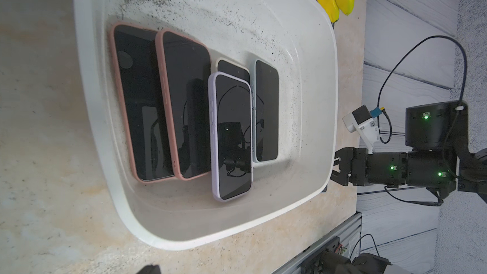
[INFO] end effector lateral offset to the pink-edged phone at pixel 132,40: 10.0 centimeters to the left
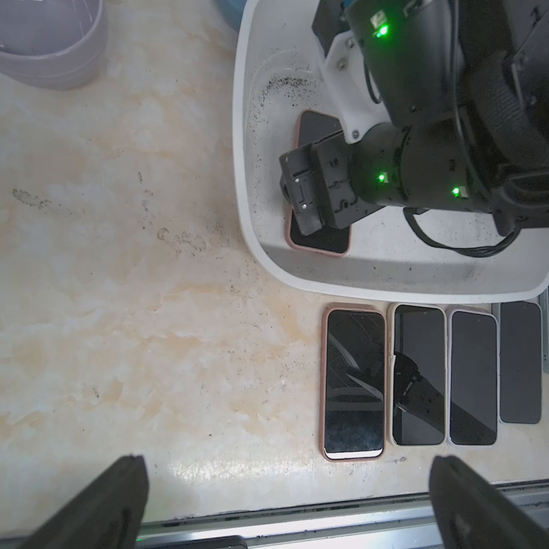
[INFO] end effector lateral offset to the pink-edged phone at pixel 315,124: 4.5 centimeters to the right
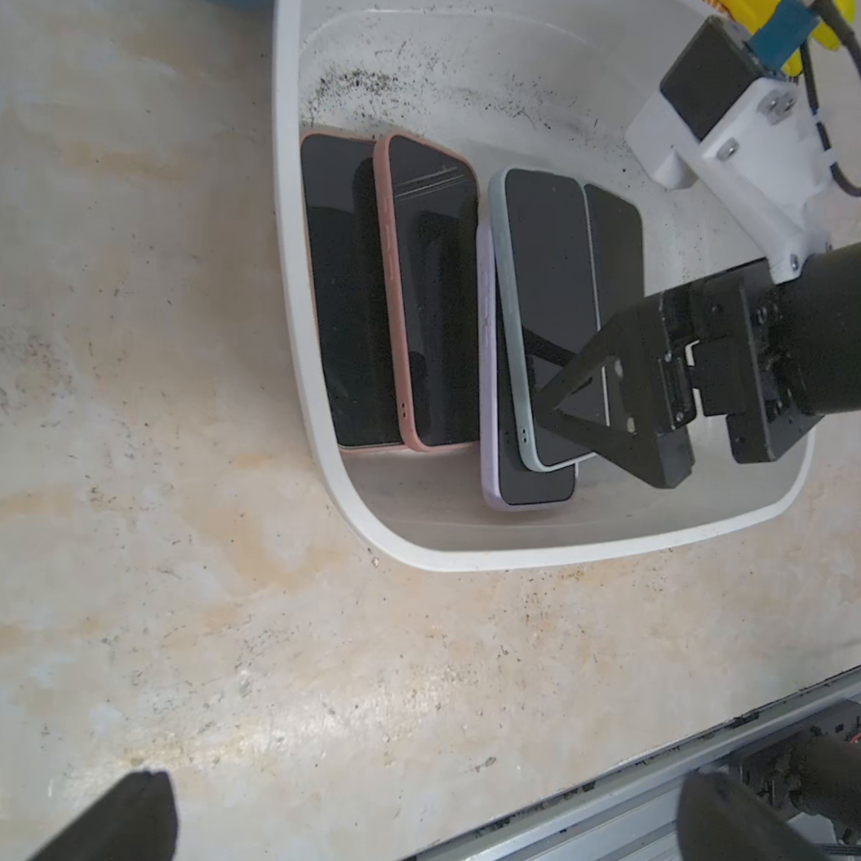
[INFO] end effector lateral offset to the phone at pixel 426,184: 1.1 centimeters to the right
